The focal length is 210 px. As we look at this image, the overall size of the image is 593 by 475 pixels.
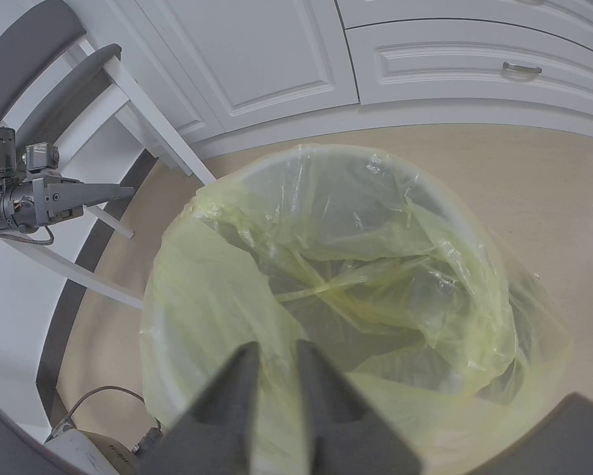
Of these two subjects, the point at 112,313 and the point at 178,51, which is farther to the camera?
the point at 112,313

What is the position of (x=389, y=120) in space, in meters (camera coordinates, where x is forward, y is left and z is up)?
(0.495, -0.246, 0.298)

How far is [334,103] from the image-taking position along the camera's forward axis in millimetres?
477

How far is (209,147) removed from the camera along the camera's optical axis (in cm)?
68.7

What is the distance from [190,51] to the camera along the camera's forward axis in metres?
0.376

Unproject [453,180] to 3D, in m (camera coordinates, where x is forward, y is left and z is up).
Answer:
(0.381, -0.323, 0.114)

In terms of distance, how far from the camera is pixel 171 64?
1.325 feet

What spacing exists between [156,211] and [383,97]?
796 mm

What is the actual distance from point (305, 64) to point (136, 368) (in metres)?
0.815

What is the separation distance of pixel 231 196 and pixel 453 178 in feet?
1.438

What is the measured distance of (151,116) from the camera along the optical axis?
273mm

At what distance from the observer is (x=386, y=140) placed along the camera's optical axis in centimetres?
49.4

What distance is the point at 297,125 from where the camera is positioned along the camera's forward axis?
0.563 m

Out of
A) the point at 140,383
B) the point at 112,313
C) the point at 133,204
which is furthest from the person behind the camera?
the point at 133,204

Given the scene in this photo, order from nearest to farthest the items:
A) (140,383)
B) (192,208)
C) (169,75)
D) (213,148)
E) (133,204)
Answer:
(192,208) < (140,383) < (169,75) < (213,148) < (133,204)

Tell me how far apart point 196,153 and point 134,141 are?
435 mm

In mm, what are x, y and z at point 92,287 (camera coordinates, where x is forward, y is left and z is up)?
(323, 423, -110)

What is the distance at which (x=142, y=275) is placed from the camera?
531 mm

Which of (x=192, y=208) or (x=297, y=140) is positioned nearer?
(x=192, y=208)

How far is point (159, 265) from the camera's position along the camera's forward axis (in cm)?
14.6

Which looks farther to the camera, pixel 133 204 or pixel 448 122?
pixel 133 204

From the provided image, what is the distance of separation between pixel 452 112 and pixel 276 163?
53.3 centimetres

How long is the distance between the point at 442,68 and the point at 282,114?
0.408 m
